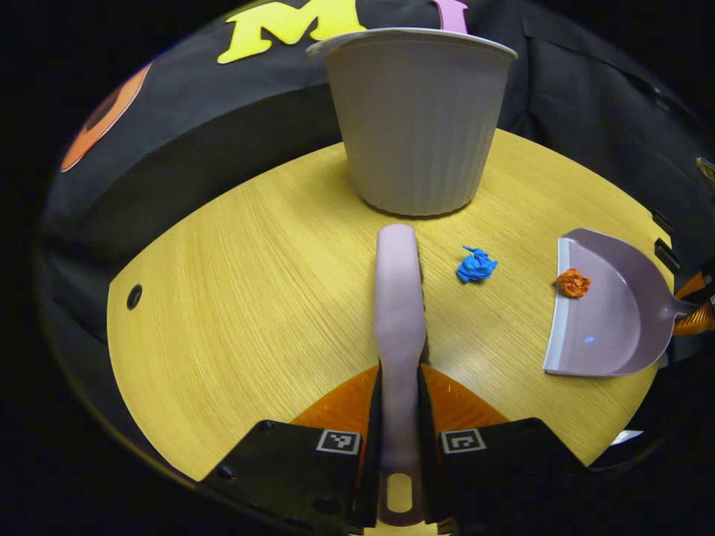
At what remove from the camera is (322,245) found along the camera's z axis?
240 mm

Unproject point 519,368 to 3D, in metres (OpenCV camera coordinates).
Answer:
(0.120, 0.089, 0.136)

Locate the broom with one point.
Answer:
(398, 313)

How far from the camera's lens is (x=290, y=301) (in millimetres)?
203

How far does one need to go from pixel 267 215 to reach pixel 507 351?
1.020 ft

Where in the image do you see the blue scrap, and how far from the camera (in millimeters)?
(477, 265), 184 millimeters

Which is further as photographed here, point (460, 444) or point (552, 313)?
point (552, 313)

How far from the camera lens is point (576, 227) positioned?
0.218 metres

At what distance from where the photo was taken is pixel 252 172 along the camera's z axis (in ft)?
1.265

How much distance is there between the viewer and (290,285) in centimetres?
21.4

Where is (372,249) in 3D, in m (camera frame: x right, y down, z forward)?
(0.014, -0.021, 0.229)

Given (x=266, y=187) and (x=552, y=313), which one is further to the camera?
(x=266, y=187)

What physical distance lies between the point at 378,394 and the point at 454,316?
0.330 ft

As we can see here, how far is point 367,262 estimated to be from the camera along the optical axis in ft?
0.720

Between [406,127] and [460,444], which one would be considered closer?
[460,444]

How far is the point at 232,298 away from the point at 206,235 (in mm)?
142

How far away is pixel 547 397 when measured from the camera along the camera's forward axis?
0.372 feet

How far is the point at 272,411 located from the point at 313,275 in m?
0.139

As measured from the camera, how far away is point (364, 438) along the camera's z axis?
73 mm
